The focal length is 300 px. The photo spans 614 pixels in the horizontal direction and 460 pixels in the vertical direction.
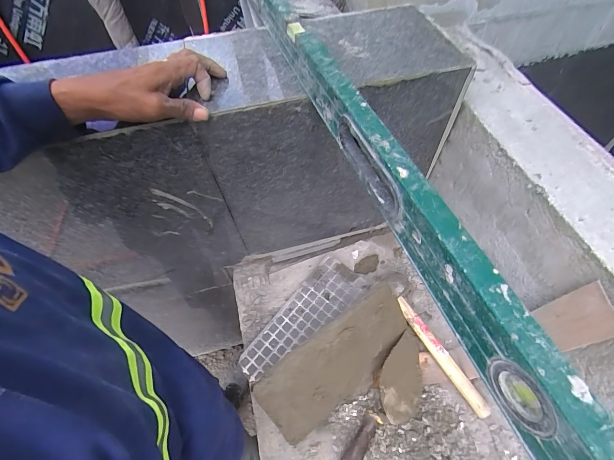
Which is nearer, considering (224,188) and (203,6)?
(224,188)

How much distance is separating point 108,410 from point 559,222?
1.648ft

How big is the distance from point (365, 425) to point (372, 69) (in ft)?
1.94

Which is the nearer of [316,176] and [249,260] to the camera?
[316,176]

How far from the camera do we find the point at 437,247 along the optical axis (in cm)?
22.3

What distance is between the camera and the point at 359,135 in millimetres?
287

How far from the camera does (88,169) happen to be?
40.7 centimetres

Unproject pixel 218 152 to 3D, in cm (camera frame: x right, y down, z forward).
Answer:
(-12.8, -11.3, 44.1)

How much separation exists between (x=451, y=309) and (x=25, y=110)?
17.42 inches

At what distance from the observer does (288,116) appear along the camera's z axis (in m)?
0.42

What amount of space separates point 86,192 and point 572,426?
1.830 ft

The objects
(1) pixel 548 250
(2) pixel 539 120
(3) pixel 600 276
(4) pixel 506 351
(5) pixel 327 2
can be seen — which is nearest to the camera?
(4) pixel 506 351

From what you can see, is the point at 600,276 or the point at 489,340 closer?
the point at 489,340

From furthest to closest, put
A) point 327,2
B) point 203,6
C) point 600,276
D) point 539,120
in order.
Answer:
1. point 203,6
2. point 327,2
3. point 539,120
4. point 600,276

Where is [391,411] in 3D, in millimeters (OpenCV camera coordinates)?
(147, 315, 525)

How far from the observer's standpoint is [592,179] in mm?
404

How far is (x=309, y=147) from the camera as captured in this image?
0.48m

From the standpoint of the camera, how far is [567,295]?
0.38 metres

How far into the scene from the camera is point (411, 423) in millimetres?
551

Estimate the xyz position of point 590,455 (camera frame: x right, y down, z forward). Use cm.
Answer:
(14.0, 11.2, 15.0)

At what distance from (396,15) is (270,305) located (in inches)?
24.75

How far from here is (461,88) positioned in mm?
480

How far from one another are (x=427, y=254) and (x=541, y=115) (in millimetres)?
409
